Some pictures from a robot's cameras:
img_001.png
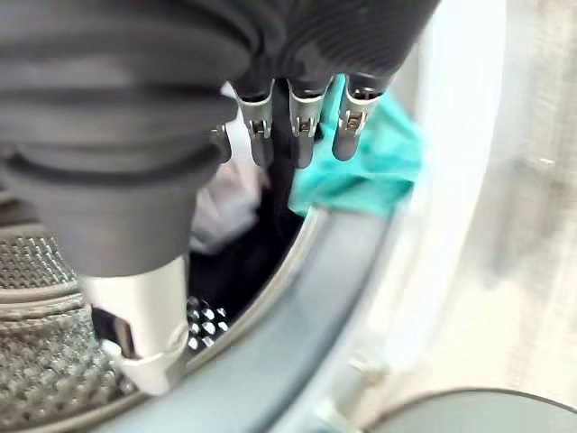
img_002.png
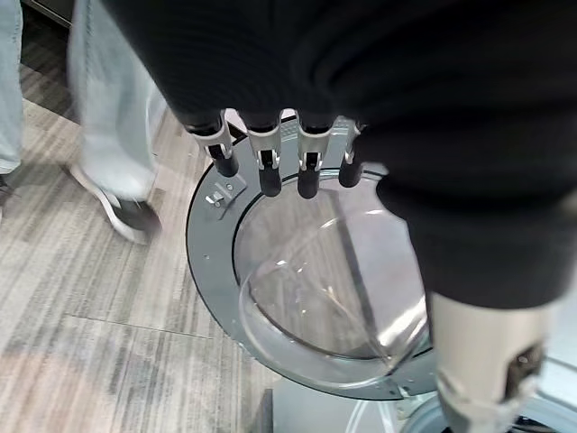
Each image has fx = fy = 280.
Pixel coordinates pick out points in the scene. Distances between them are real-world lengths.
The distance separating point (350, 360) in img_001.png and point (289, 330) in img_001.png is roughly 4 centimetres.
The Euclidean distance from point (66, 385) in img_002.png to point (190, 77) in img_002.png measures 57 centimetres.
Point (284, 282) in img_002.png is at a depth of 37 centimetres.
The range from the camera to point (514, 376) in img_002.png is 9 centimetres.
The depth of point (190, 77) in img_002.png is 6 centimetres.
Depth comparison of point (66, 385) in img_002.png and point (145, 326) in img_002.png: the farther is point (145, 326) in img_002.png.
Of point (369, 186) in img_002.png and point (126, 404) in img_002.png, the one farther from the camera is point (126, 404) in img_002.png.
